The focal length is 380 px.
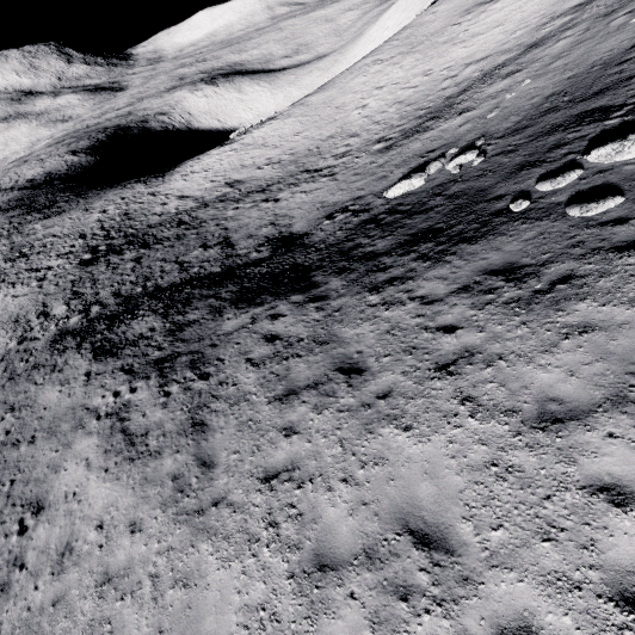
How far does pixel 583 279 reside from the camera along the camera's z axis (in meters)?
6.91

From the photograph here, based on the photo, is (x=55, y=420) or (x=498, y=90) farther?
(x=498, y=90)

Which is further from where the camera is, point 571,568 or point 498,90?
point 498,90

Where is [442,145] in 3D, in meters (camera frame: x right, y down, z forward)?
(6.56, -9.05, 19.26)

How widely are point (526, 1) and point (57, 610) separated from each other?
43824 millimetres

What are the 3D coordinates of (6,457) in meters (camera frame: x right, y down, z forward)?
(-11.53, 5.19, 15.28)

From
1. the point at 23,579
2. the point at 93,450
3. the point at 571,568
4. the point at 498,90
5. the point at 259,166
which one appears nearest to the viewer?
the point at 571,568

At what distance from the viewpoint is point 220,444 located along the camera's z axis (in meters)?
9.77

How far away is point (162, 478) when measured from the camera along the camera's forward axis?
997 cm

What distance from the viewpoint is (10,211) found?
58876 mm

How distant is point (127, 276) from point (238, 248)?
9554mm

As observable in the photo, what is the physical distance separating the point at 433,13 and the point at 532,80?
32042 millimetres

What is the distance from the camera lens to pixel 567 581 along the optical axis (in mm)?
4254

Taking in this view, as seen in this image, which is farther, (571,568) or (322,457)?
(322,457)

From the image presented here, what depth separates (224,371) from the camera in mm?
12387

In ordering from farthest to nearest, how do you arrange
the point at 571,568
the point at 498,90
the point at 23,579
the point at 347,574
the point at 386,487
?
the point at 498,90, the point at 23,579, the point at 386,487, the point at 347,574, the point at 571,568

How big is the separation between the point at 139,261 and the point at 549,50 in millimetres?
29919

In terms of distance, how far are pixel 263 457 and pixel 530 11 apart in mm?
36607

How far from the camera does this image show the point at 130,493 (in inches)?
400

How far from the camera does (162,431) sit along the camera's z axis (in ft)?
38.1

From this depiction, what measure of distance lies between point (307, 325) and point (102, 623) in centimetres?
783

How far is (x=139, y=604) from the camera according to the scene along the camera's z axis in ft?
24.9

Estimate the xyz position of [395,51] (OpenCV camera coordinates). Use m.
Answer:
(8.56, -28.95, 39.97)
